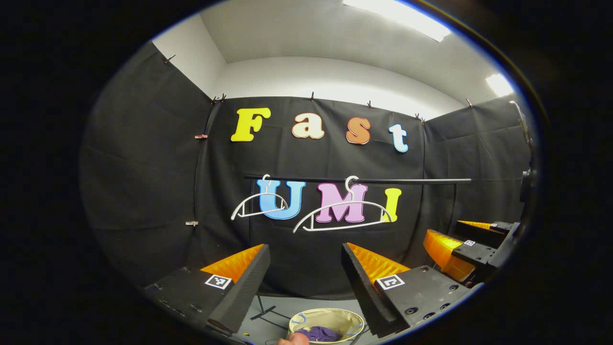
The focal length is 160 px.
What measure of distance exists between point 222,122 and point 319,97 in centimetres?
78.3

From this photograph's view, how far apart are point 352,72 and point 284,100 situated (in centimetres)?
96.8

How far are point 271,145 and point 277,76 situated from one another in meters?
0.927

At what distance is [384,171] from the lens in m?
0.952

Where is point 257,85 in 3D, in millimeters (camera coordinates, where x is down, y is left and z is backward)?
(-962, 451, -1154)

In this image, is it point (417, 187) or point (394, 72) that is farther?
point (394, 72)

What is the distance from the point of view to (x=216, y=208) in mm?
943

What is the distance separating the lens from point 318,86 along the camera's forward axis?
4.052ft

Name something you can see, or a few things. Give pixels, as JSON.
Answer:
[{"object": "round beige fabric hamper", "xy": [330, 314]}, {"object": "black rail", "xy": [407, 181]}]

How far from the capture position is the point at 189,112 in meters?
0.806

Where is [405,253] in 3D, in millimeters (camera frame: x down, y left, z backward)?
(702, -786, -872)

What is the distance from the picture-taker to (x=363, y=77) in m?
1.257

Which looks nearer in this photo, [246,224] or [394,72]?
[246,224]

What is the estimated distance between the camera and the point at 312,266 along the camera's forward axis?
84.5cm

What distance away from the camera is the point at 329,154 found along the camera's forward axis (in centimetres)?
98.0

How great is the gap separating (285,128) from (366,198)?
0.740 metres

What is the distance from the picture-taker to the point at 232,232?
939 millimetres
